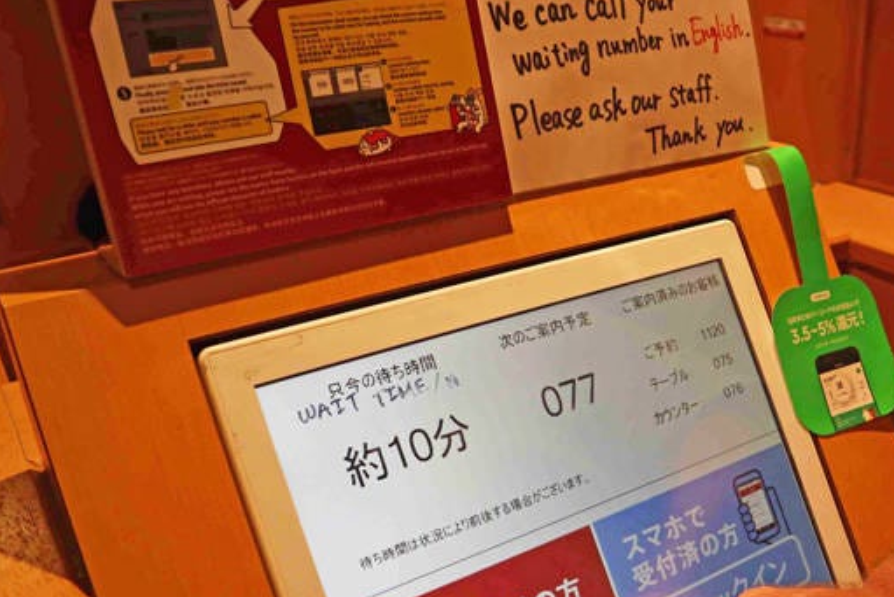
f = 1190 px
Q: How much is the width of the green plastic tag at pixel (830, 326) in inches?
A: 3.1
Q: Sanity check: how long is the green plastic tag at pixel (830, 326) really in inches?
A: 8.6
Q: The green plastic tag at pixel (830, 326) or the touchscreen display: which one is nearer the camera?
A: touchscreen display
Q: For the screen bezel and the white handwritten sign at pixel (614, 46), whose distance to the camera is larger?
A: white handwritten sign
